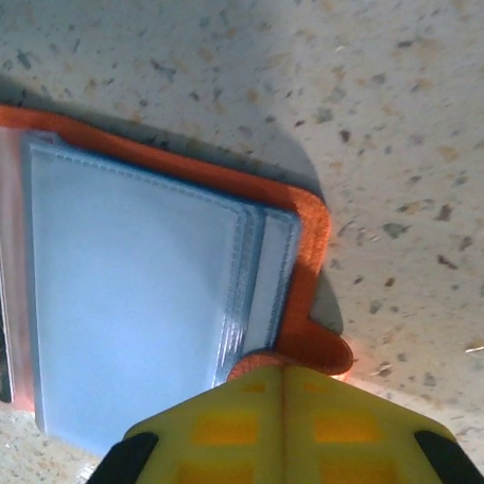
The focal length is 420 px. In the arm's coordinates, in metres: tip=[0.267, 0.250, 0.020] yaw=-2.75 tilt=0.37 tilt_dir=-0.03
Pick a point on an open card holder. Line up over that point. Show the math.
Open card holder: at (139, 293)
Going straight down, the gripper lands at: (294, 370)
Gap right in the picture: about -0.037 m
Gap up in the picture: about 0.017 m
Picture right, in the arm's axes = (cos(yaw), sin(yaw)) = (cos(-2.75), sin(-2.75)) = (-0.924, -0.382)
Picture up, in the arm's axes = (-sin(yaw), cos(yaw)) = (0.382, -0.924)
Move = gap right * picture right + gap up * picture up = -0.037 * (-0.924, -0.382) + 0.017 * (0.382, -0.924) = (0.041, -0.002) m
New position = tip + move = (0.267, 0.250) + (0.041, -0.002) = (0.308, 0.248) m
Distance to move = sqrt(0.041^2 + (-0.002)^2) = 0.041 m
Lined up before moving (within 0.02 m)? 0.041 >= 0.02, so no
